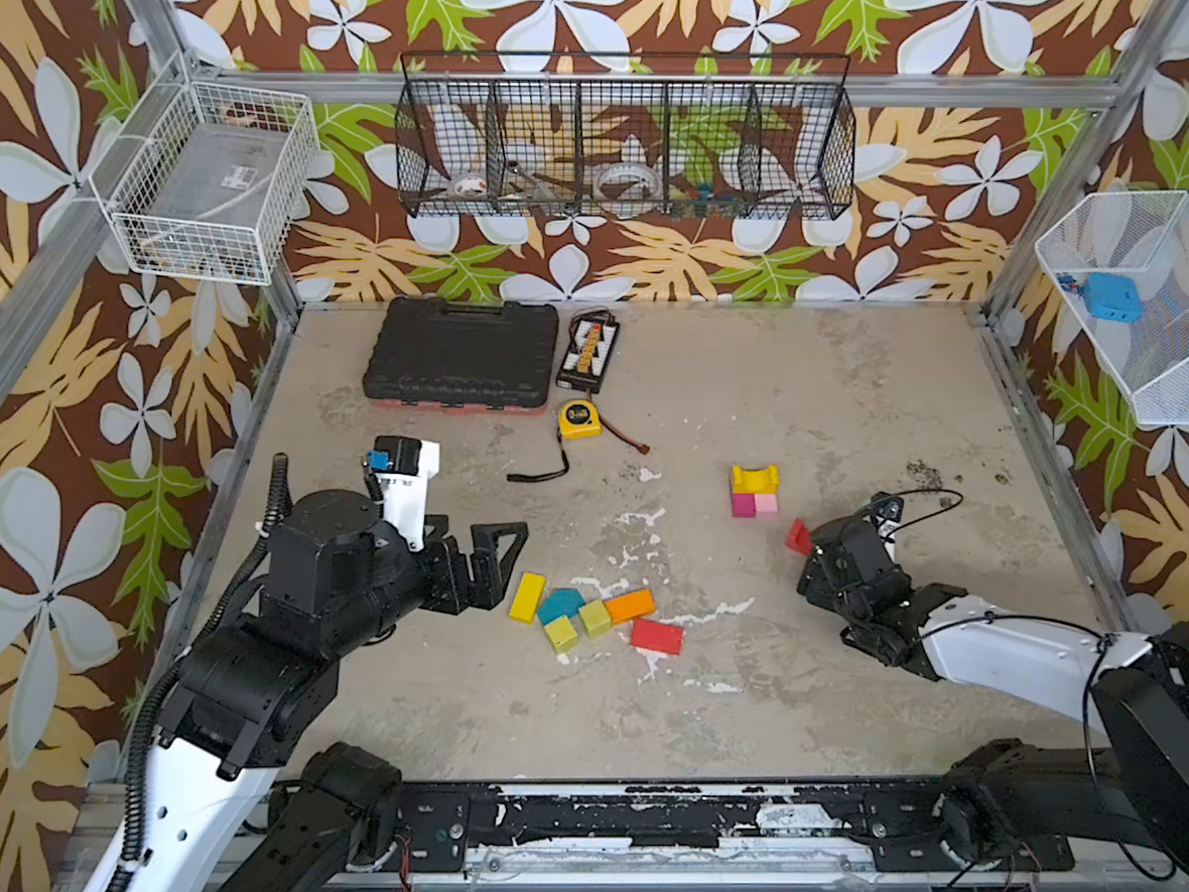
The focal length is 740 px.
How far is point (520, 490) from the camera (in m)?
1.012
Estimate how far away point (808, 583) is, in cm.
84.4
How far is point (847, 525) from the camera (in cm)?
73.4
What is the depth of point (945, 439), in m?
1.070
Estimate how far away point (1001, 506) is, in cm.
100.4
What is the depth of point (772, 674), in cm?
85.8
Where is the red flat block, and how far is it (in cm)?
(644, 635), 88.8 cm
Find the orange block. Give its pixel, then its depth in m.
(640, 603), 0.906 m
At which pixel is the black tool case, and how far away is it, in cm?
(455, 364), 110.1 cm
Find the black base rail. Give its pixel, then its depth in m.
(875, 827), 0.753 m
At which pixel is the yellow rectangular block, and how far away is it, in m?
(530, 595), 0.906 m
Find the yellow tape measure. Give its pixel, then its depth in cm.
(581, 419), 105.5 cm
